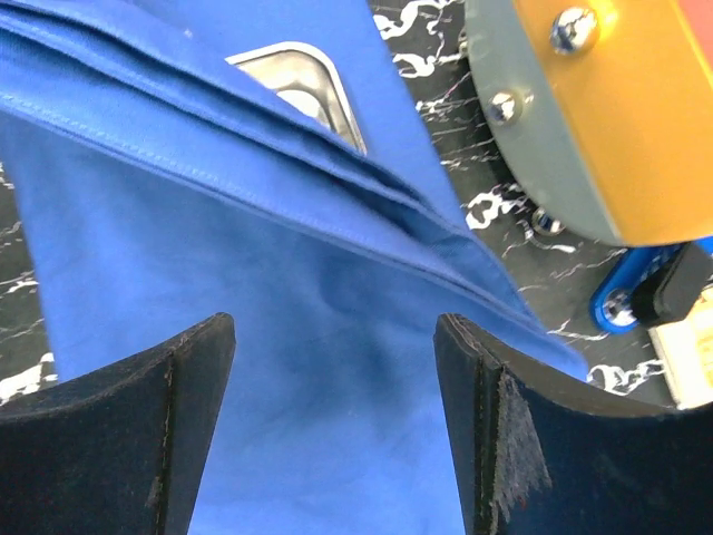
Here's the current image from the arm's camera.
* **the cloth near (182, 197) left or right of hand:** left
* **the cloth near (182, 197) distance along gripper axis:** 13 cm
